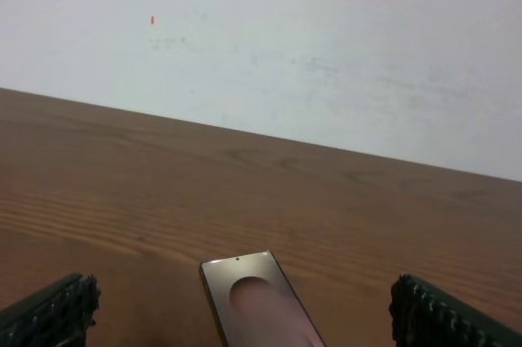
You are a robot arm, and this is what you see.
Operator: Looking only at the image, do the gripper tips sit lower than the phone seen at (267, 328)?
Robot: No.
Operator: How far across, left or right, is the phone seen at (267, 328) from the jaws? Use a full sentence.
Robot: The off-center distance of the phone seen at (267, 328) from the gripper centerline is 1.9 cm to the right.
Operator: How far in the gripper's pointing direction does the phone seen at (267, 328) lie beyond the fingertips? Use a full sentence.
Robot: For the fingertips to be even with the phone seen at (267, 328), the arm must advance 11.6 cm.
